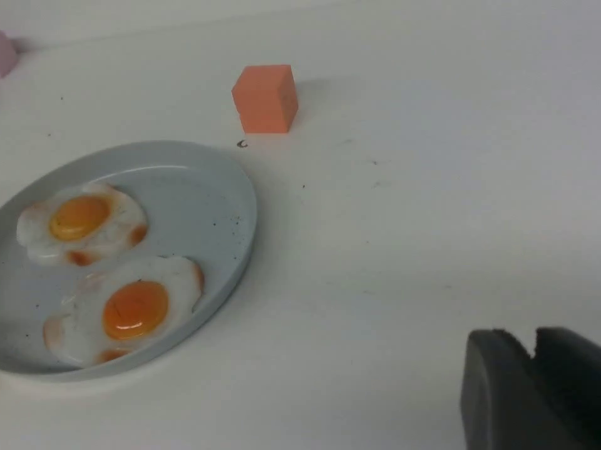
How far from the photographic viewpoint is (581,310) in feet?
0.890

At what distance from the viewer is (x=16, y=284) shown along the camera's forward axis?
347mm

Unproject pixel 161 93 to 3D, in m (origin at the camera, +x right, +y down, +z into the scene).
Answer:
(-0.120, -0.114, 0.495)

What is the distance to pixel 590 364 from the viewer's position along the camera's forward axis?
9.3 cm

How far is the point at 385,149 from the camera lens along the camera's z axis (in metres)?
0.385

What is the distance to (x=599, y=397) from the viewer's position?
0.283 feet

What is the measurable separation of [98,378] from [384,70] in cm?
31.5

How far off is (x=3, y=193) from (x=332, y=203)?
0.827ft

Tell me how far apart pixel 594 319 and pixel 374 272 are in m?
0.107

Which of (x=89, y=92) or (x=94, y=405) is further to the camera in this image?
(x=89, y=92)

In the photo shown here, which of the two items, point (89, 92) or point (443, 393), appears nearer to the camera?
point (443, 393)

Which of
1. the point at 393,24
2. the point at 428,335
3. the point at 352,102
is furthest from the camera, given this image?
the point at 393,24

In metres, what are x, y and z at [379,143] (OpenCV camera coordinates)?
(0.054, -0.056, 0.391)

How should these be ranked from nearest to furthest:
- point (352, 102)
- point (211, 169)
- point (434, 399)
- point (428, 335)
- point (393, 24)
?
point (434, 399) → point (428, 335) → point (211, 169) → point (352, 102) → point (393, 24)

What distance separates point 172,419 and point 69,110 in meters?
0.335

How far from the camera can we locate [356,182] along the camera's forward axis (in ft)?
1.198

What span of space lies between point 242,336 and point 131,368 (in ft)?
0.187

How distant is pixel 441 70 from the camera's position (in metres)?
0.445

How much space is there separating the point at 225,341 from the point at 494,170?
7.63 inches

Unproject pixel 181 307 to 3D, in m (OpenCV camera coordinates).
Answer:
(-0.064, 0.045, 0.305)

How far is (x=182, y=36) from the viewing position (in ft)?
1.875

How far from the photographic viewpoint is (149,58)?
54.9 centimetres

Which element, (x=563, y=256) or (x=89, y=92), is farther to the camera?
(x=89, y=92)
